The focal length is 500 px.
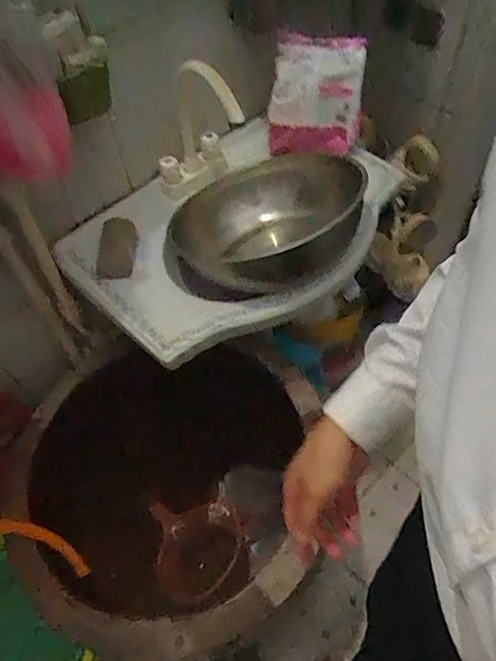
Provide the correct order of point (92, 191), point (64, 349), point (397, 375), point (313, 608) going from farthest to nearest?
1. point (313, 608)
2. point (64, 349)
3. point (92, 191)
4. point (397, 375)

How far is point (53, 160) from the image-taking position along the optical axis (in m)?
0.732

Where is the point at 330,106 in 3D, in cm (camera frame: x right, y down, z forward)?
(15.4, -41.8, 93.0)

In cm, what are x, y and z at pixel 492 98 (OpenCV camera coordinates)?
(53.7, -51.0, 109.1)

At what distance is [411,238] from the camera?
4.047ft

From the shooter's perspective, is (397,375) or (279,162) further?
(279,162)

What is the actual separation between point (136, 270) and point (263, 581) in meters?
0.545

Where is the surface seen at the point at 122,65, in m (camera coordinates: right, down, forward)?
(-0.157, -0.331, 0.621)

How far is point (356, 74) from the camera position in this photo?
907mm

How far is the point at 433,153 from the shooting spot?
1.118 m

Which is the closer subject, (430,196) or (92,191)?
(92,191)

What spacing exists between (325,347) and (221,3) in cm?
82.9

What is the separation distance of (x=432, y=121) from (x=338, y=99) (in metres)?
0.254

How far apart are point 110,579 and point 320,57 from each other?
105.9 centimetres

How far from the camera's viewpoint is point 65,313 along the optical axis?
0.943m

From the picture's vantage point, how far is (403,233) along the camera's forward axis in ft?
4.021

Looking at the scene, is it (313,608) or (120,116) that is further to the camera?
(313,608)

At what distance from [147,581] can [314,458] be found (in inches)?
27.97

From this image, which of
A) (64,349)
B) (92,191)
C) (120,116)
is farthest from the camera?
(64,349)

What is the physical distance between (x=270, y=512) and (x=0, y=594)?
2.135ft

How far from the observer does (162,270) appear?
88.1cm

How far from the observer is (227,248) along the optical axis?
3.142 feet

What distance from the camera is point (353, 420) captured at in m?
0.438
